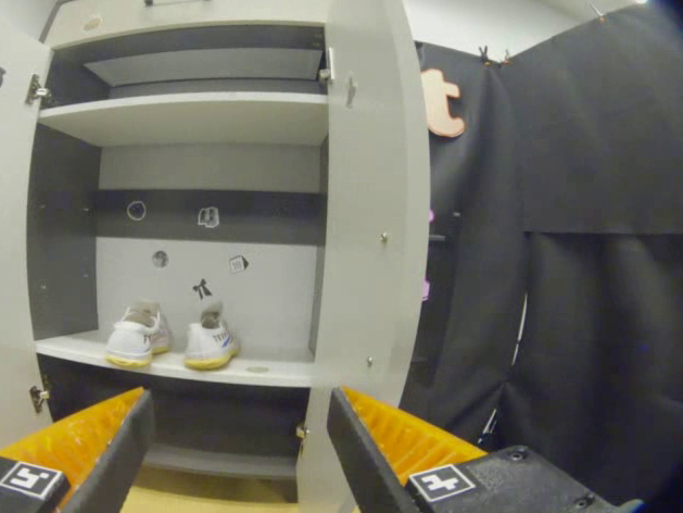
The depth of the surface at (483, 380) exceeds that of the surface at (108, 75) by 23.9 inches.
The range from the camera to the surface at (202, 361) is 18.4 inches.
distance from the surface at (202, 361) to the surface at (169, 371) is roughly 2.2 inches
From the lens, the surface at (169, 371) is about 17.8 inches away.
Looking through the camera, the surface at (162, 195) is about 26.3 inches away.
The picture puts the surface at (248, 195) at a depth of 27.9 inches.
